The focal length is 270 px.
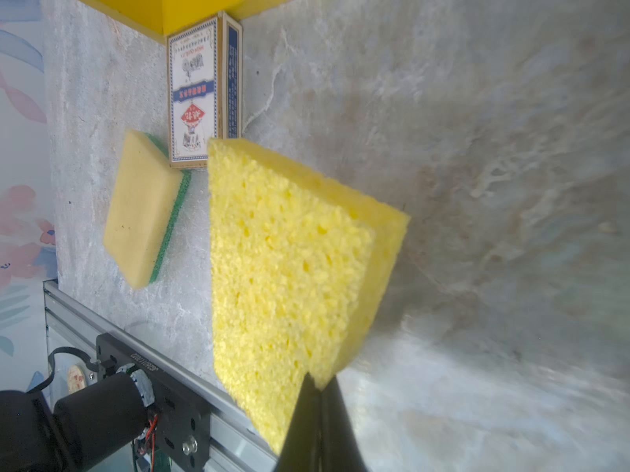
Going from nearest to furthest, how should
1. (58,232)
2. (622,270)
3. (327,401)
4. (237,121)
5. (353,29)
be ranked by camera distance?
(327,401)
(622,270)
(353,29)
(237,121)
(58,232)

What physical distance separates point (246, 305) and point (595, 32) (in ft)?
0.530

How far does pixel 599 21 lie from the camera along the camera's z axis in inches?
3.70

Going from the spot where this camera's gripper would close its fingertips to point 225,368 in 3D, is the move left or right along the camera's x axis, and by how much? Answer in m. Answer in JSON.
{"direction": "left", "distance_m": 0.046}

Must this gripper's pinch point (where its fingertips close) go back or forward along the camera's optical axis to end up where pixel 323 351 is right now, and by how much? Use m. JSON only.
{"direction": "back", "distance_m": 0.017}

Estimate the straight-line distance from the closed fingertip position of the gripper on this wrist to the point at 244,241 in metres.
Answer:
0.055

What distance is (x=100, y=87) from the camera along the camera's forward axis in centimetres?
29.0

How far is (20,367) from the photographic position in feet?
1.423

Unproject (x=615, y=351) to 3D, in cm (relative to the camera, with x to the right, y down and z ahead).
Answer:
(11.5, 4.1, 9.9)

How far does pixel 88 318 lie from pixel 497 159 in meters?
0.470

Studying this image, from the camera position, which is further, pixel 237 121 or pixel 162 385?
pixel 162 385

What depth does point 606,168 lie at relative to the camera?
96mm

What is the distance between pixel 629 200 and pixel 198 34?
0.236 meters

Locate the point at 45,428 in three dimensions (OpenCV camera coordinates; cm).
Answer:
(-20.8, 14.0, 20.8)

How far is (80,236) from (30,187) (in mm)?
160

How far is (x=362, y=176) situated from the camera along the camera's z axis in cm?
14.5

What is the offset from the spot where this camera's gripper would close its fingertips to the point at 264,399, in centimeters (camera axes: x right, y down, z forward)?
(-2.1, 1.3, 1.6)

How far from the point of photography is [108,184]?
0.980ft

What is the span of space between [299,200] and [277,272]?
0.026 metres

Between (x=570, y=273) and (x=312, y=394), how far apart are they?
0.110 metres

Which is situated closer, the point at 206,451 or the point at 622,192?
the point at 622,192

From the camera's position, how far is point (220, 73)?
0.555 ft

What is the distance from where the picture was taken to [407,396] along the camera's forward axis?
0.464 feet

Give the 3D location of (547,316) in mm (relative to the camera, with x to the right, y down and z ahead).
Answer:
(97, 31, 108)

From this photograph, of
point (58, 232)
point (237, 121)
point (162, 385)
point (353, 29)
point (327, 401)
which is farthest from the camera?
point (58, 232)

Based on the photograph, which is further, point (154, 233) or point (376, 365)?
point (154, 233)

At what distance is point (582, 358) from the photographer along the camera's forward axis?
104mm
